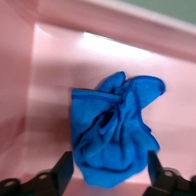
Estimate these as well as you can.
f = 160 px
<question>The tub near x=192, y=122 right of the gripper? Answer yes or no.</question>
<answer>Yes.</answer>
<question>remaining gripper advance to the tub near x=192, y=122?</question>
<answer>0.088 meters.</answer>
